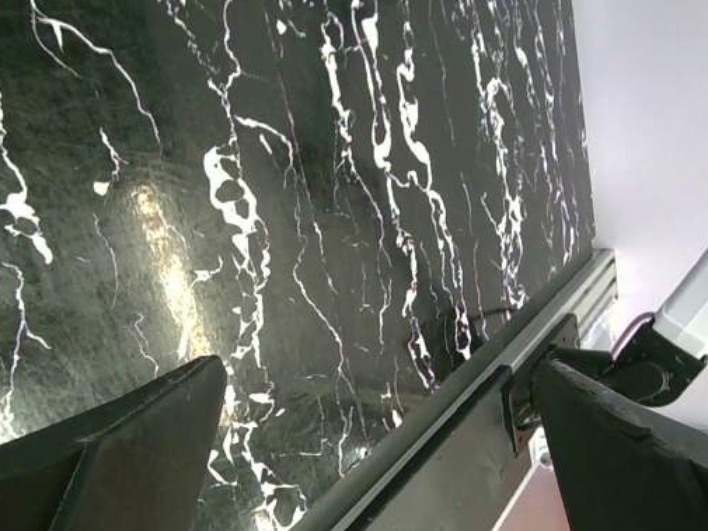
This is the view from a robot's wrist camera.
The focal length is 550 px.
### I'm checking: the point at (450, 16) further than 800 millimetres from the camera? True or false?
False

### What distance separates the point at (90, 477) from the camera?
Roughly 81 millimetres

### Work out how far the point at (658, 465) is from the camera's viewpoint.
Roughly 80 millimetres

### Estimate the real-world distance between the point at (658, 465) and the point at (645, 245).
Roughly 773 millimetres

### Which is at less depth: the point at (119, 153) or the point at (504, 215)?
The point at (119, 153)

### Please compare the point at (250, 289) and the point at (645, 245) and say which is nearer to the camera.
The point at (250, 289)

